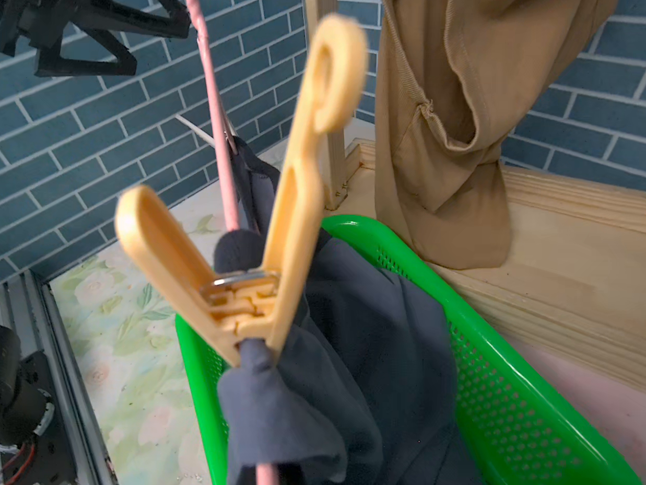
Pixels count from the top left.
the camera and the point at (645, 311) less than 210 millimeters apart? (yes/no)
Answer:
No.
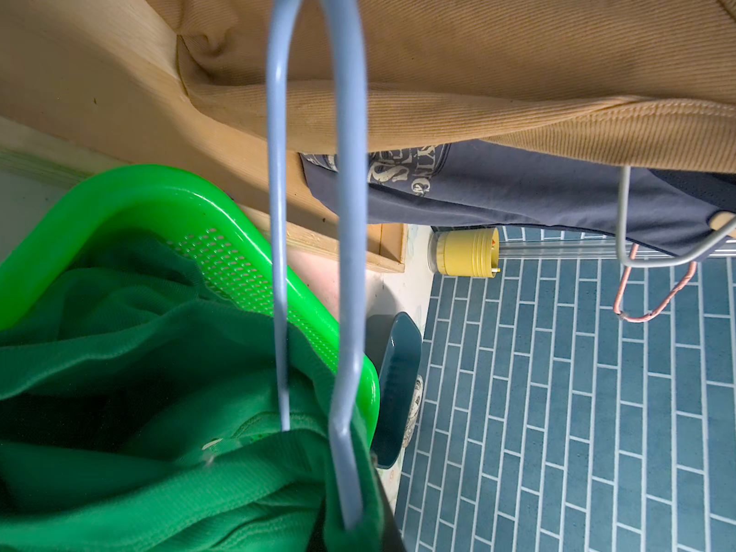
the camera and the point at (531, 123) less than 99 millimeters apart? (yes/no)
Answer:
No.
